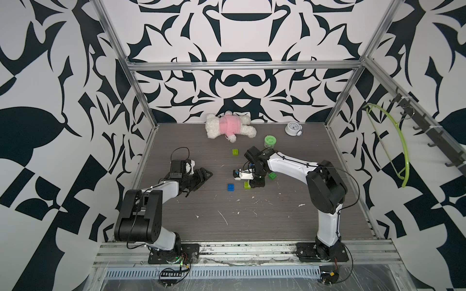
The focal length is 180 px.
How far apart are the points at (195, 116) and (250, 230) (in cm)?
77.3
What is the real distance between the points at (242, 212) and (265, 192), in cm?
15.8
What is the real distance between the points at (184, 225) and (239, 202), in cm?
27.2
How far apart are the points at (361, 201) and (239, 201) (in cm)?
63.3
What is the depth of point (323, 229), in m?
0.621
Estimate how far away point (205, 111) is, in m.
1.201
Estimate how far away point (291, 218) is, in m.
0.853
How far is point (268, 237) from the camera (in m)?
0.795
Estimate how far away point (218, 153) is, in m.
1.081
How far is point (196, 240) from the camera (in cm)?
79.0
